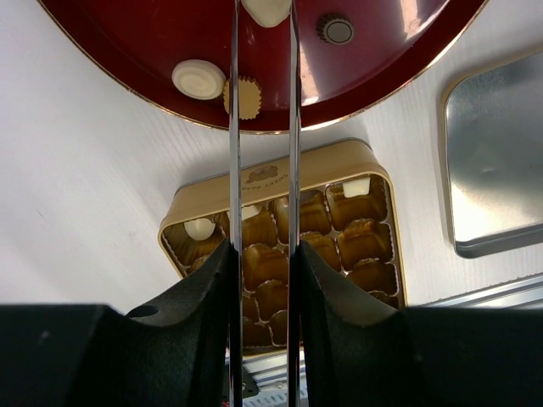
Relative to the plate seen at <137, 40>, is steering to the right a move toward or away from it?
away from

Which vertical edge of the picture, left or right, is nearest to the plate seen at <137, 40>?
left

